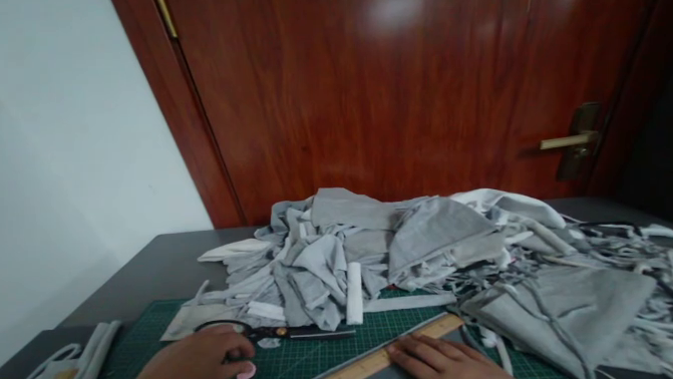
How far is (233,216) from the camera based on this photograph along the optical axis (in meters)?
0.828

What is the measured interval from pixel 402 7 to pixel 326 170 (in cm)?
43.4

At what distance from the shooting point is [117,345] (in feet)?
1.326

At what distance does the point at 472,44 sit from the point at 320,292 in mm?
699

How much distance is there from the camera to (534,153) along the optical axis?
79.9 cm

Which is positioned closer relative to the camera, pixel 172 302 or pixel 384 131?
pixel 172 302

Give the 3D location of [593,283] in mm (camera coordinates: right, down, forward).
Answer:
(336, 166, 408)

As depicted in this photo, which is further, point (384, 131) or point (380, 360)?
point (384, 131)

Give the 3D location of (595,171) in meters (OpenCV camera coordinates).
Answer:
(0.617, -0.050, 0.796)

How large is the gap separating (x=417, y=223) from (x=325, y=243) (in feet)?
0.537

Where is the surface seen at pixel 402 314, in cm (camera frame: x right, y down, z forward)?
(9.5, 24.4, 43.4)

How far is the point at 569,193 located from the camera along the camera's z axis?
834mm

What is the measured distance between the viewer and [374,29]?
26.89 inches

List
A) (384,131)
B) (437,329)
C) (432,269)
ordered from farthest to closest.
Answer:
(384,131) > (432,269) > (437,329)

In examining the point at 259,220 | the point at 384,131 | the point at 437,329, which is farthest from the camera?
the point at 259,220

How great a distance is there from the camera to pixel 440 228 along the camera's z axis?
1.699 feet

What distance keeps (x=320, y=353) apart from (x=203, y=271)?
0.339 meters

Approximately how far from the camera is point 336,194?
694 mm

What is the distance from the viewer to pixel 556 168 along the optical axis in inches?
32.05

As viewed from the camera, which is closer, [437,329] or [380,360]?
[380,360]

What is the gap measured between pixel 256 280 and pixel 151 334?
0.180 metres

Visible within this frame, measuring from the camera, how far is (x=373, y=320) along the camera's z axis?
42.4cm

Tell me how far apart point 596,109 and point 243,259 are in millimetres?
865
